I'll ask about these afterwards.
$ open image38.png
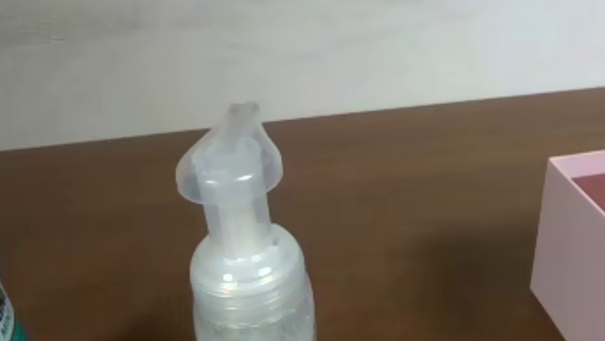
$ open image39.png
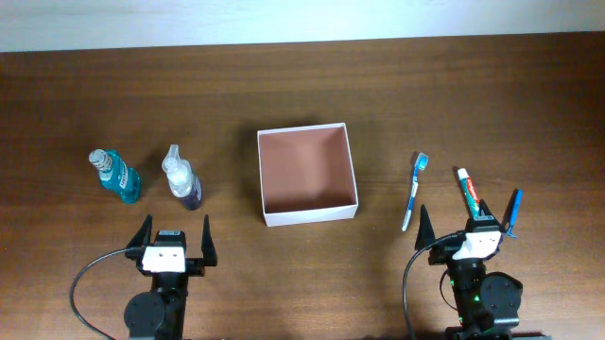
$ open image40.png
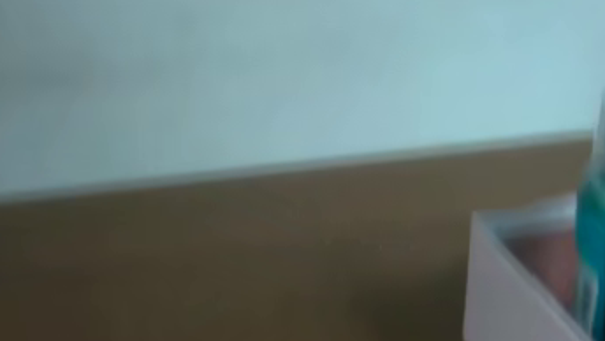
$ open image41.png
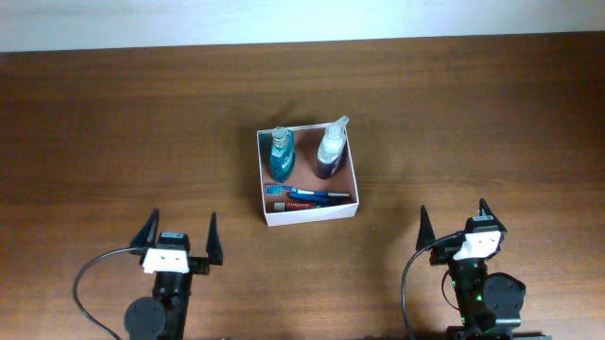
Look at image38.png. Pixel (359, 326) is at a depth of 344 mm.
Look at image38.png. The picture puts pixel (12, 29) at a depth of 587 mm.
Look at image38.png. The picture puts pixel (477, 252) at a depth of 395 mm.
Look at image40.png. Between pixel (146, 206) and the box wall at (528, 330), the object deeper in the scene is pixel (146, 206).
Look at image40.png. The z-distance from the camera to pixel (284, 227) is 528 mm.
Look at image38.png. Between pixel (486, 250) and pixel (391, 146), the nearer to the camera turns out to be pixel (486, 250).
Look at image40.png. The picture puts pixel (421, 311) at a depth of 404 mm.
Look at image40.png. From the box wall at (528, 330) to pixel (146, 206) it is 413 mm.
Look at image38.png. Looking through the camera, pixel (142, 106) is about 629 mm away.
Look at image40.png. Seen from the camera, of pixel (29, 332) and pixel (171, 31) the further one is pixel (171, 31).
